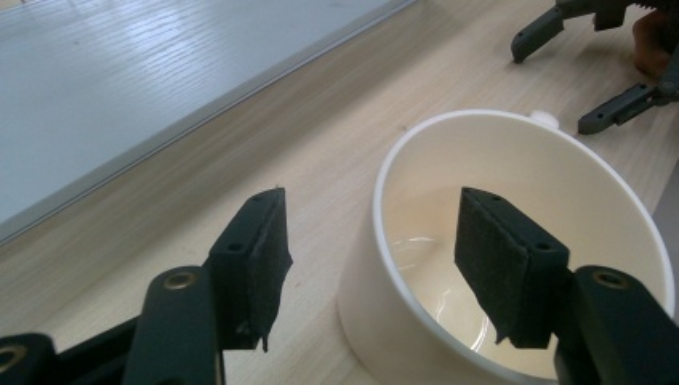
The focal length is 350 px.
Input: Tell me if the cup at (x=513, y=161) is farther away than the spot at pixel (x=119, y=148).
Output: no
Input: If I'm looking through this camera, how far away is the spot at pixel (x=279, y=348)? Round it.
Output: 15 cm
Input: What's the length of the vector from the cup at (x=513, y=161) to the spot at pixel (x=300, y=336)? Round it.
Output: 12 cm
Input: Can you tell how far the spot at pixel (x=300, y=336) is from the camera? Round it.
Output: 16 cm
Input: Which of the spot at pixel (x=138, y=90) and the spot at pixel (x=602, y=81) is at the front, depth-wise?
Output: the spot at pixel (x=138, y=90)
